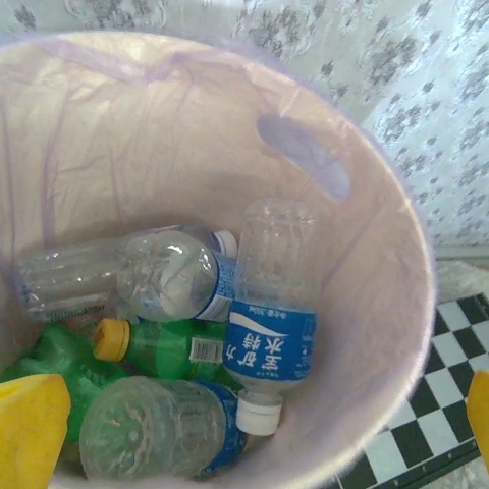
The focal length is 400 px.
Mirror this picture across its horizontal midline: is the black-and-white chessboard at (426,442) now right or left of centre?
(A) right
(B) left

(A)

A box must be placed so both the blue label at (270,340) and the green plastic bottle at (59,351) are to its right in the image. Which one should it sit just beside, the blue label at (270,340) or the green plastic bottle at (59,351)?
(A) the green plastic bottle
(B) the blue label

(A)

If a robot misplaced the blue label at (270,340) onto the green plastic bottle at (59,351)'s location, which direction in the image fixes it, left or right?
(A) right
(B) left

(A)

Placing a thin print of this photo face up on a lightbox and looking down, which side would the black-and-white chessboard at (426,442) appear on: left or right?
(A) left
(B) right

(B)

